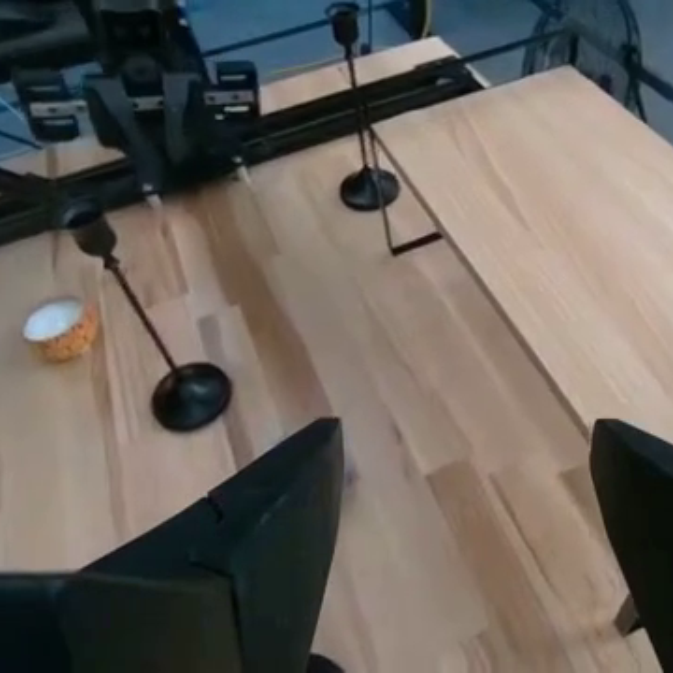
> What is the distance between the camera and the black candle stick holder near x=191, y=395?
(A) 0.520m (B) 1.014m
A
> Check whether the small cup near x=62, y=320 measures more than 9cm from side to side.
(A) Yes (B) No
B
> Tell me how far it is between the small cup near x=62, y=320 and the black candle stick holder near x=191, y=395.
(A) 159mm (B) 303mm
A
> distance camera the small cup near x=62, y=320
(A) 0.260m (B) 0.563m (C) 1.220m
B
